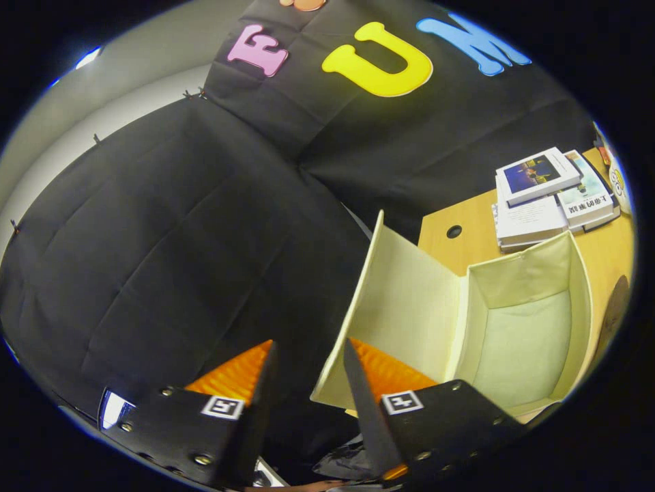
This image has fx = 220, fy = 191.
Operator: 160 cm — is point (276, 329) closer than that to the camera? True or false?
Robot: True.
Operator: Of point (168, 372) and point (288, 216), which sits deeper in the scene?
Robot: Point (288, 216).
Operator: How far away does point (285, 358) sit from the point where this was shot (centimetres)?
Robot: Approx. 65.9 cm.
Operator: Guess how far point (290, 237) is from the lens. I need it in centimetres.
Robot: Approx. 79.3 cm.
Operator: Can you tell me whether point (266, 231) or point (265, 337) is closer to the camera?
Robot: Point (265, 337).
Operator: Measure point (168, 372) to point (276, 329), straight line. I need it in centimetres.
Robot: Approx. 39.3 cm.
